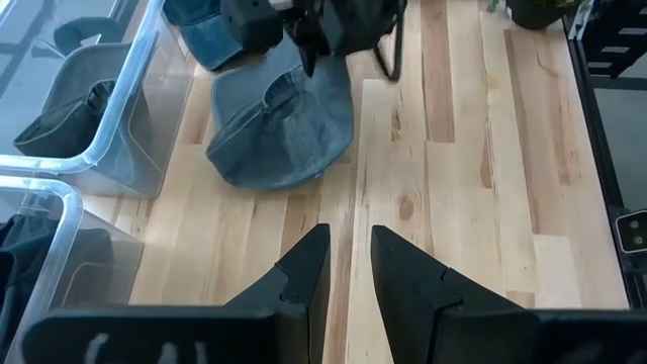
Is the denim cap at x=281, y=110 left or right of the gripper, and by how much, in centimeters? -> Close to 6.8 cm left.
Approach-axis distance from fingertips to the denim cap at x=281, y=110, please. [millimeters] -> It's 331 mm.
